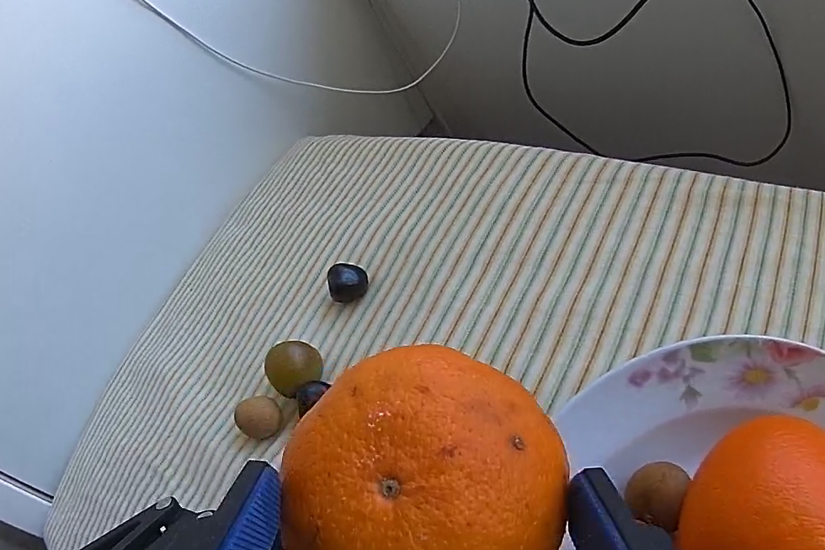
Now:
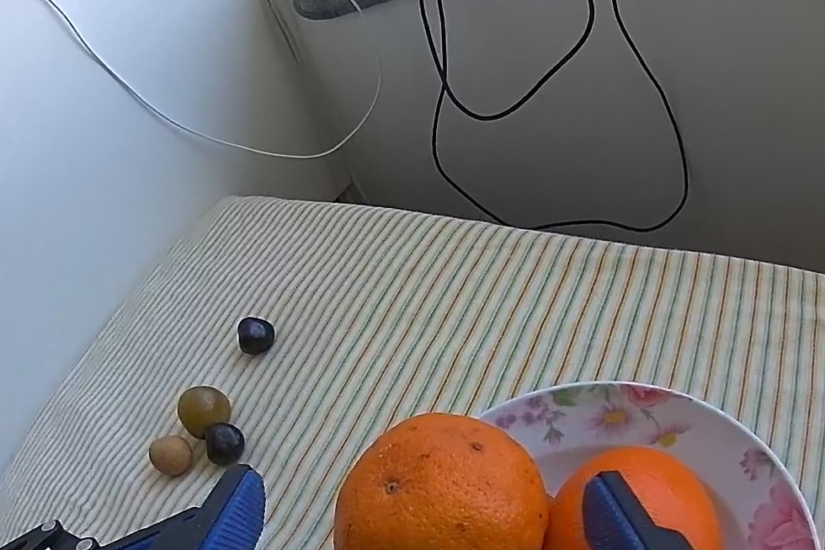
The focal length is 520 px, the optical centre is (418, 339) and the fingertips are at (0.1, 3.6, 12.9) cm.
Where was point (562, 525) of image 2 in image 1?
[700, 502]
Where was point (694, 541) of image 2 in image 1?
out of view
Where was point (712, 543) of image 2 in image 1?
out of view
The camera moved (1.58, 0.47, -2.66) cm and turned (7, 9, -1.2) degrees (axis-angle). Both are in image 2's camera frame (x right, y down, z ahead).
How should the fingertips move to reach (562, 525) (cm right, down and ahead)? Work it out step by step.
Same point in image 1: (700, 502)
Lens distortion: too large to triangulate
Depth ≈ 15.2 cm
Right of the camera ≈ 4.6 cm
Down from the camera ≈ 5.9 cm
Offset = (right, down, depth) − fingertips = (4.6, 5.9, 15.2) − (0.1, 3.6, 12.9) = (4.5, 2.3, 2.3) cm
Between the fingers? no
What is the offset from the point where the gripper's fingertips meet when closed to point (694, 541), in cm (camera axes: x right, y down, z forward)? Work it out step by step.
Same point in image 1: out of view, so can't triangulate
Depth ≈ 13.0 cm
Right of the camera ≈ 8.2 cm
Down from the camera ≈ 6.0 cm
Offset = (right, down, depth) − fingertips = (8.2, 6.0, 13.0) − (0.1, 3.6, 12.9) = (8.1, 2.4, 0.1) cm
Between the fingers? no
